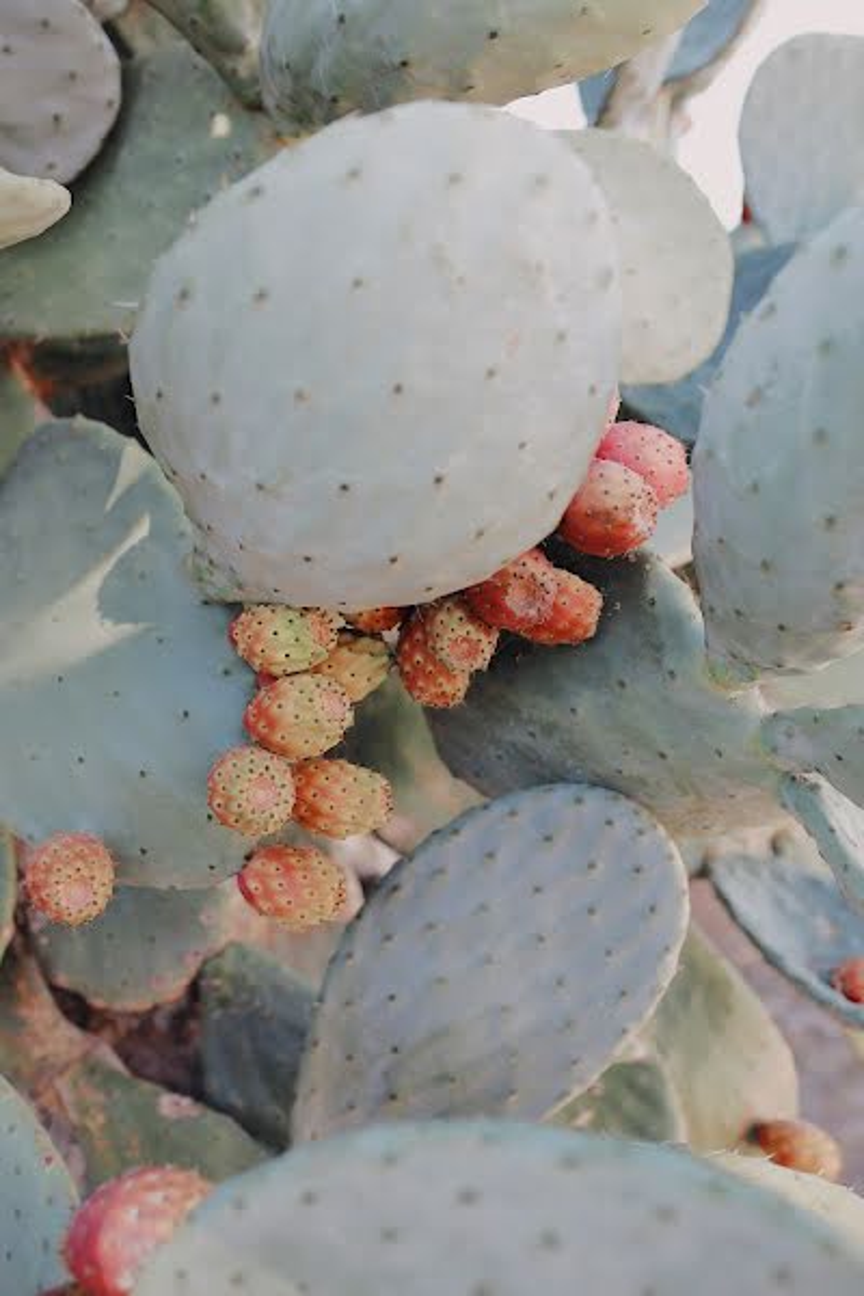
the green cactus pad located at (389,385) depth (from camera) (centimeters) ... 102
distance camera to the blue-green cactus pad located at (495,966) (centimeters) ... 122
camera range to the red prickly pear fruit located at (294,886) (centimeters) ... 119
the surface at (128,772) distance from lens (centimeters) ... 123
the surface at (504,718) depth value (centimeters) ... 130
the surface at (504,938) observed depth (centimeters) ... 122
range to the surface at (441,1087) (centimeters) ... 121
